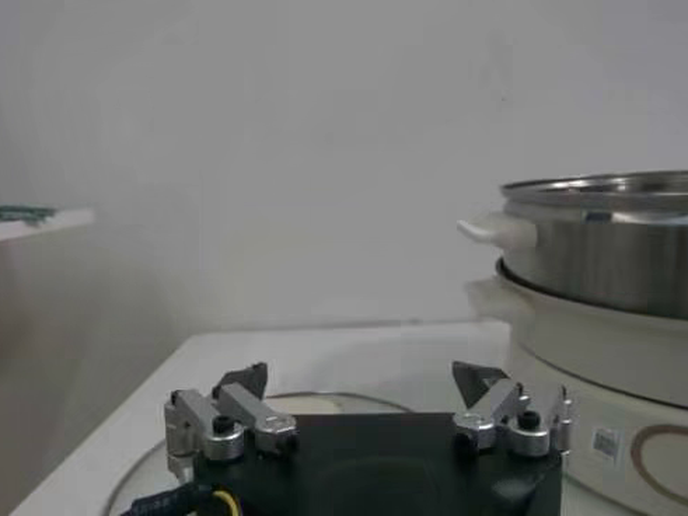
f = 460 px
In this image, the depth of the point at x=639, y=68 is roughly 0.635 m.
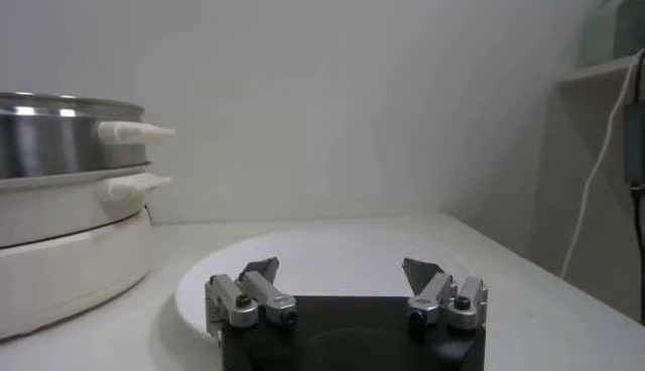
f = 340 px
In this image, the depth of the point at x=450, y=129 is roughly 0.691 m.
